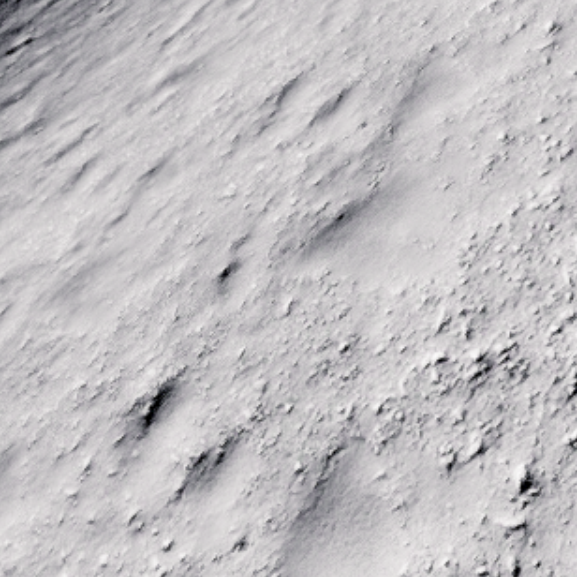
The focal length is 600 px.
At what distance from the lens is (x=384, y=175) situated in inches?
224

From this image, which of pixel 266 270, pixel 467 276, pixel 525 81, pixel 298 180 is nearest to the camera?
pixel 467 276

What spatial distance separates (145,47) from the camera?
1222cm

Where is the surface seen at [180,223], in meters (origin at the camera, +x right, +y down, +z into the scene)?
(-1.21, -0.77, 7.50)

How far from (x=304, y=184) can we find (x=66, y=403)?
11.0ft

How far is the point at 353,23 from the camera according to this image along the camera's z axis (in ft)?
25.6

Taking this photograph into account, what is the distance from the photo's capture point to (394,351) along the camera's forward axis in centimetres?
443

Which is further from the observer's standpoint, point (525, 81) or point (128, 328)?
point (128, 328)

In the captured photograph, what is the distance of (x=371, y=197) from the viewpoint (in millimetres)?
5607

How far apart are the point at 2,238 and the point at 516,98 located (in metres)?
8.47

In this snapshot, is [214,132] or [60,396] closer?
[60,396]

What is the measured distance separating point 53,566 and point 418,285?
3.82 metres

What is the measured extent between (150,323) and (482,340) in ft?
12.5

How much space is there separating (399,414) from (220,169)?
458cm

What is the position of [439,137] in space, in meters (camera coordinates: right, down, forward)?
(1.44, -1.42, 5.47)

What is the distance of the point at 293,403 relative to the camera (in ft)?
15.7

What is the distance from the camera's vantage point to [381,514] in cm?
377

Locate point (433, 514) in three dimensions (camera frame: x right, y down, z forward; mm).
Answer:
(891, 1368, 3528)

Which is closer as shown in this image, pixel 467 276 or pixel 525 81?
pixel 467 276

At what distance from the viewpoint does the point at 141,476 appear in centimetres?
538

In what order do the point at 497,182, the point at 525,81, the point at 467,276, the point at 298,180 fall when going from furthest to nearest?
the point at 298,180, the point at 525,81, the point at 497,182, the point at 467,276

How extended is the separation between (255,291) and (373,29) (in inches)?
152

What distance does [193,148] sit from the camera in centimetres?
845
